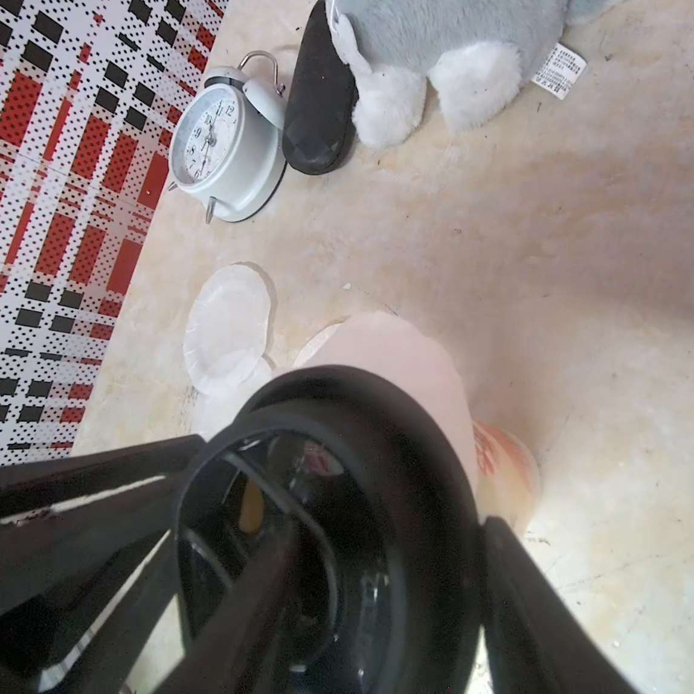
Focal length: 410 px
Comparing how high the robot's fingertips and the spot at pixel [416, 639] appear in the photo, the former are higher.
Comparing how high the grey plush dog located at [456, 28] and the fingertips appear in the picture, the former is higher.
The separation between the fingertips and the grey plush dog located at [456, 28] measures 27 centimeters.
